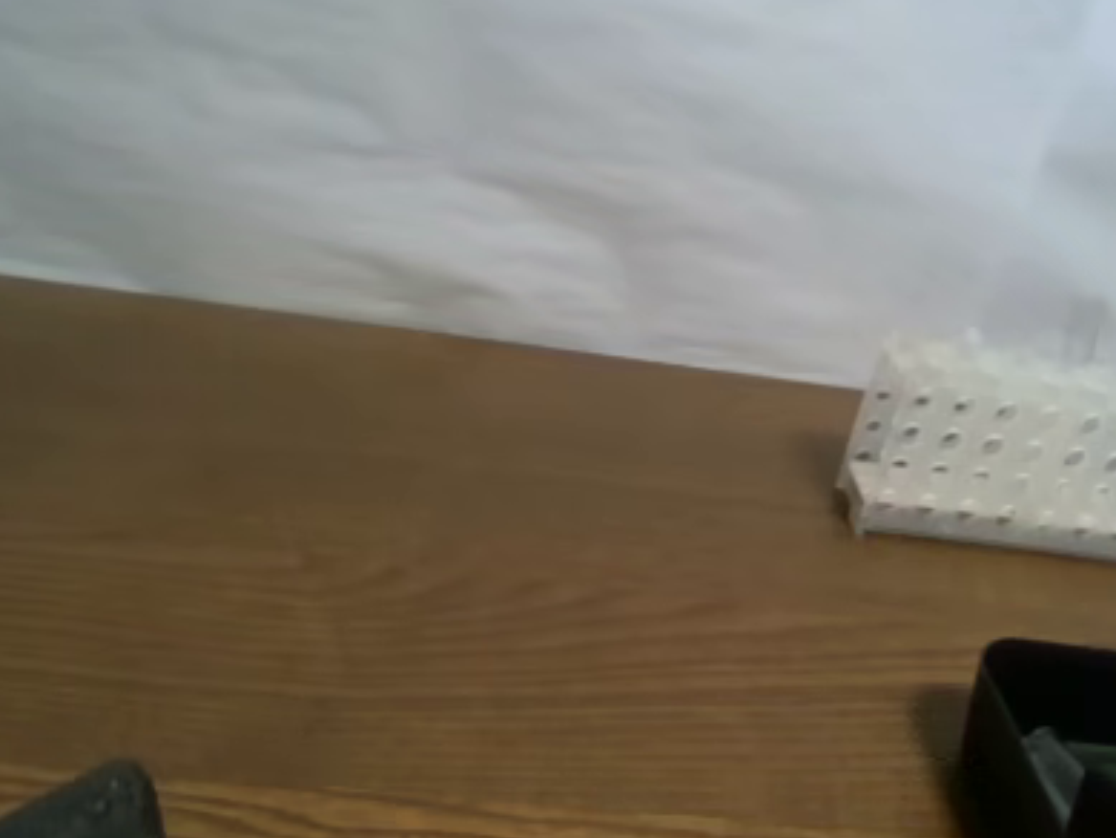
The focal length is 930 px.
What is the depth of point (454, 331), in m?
0.627
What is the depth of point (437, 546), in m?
0.422
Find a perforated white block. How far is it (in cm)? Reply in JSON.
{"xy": [1022, 452], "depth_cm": 46.7}
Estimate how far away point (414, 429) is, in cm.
51.0
